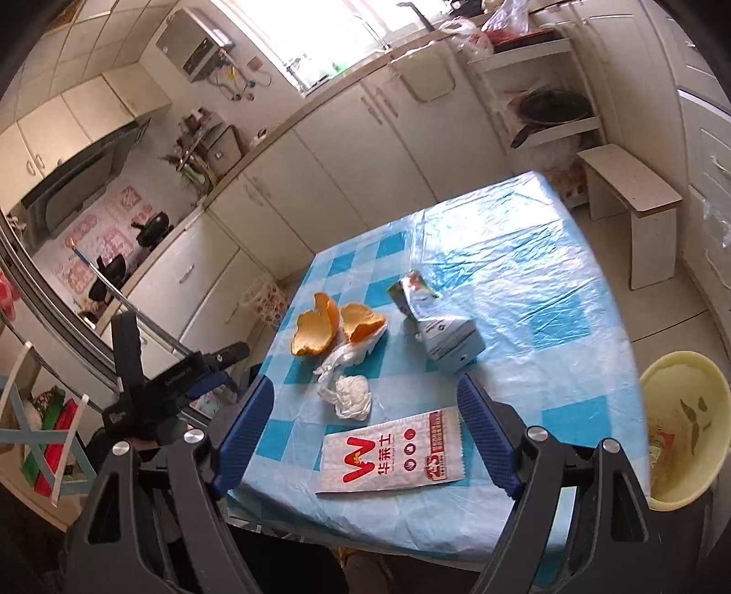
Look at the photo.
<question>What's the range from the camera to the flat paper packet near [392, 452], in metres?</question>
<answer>roughly 0.223 m</answer>
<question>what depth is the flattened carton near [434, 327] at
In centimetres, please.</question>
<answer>roughly 22.8 cm</answer>
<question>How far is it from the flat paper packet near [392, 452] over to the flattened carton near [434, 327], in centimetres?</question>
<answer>roughly 11.6 cm</answer>
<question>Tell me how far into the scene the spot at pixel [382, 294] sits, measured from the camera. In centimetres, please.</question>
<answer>roughly 40.1 cm</answer>
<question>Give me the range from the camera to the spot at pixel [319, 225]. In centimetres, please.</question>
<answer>roughly 139.0 cm</answer>
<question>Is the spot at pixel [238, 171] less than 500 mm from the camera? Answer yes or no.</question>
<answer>no</answer>
